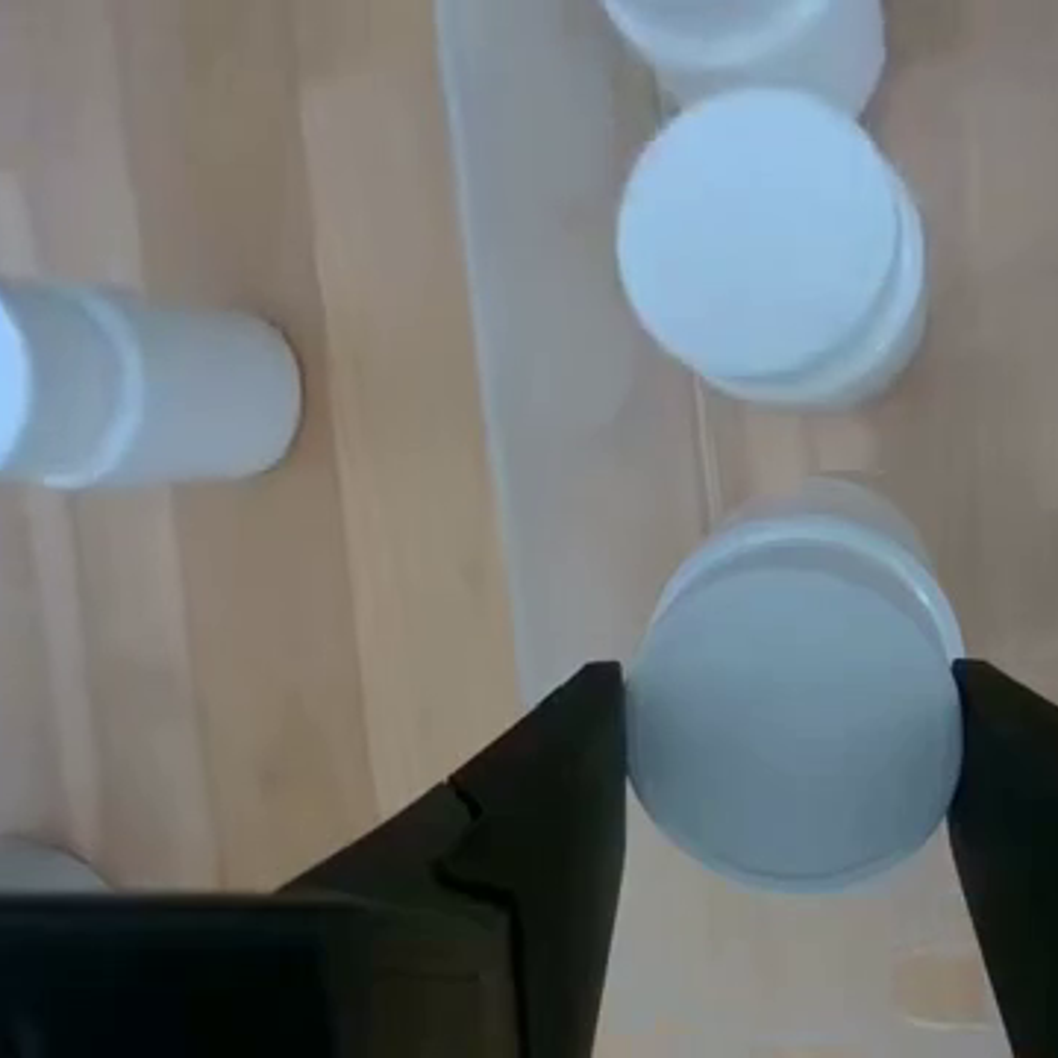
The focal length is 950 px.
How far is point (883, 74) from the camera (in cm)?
18.1
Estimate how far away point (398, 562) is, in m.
0.21
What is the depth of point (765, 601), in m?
0.10
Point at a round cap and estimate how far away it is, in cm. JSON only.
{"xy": [794, 721], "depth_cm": 9.5}
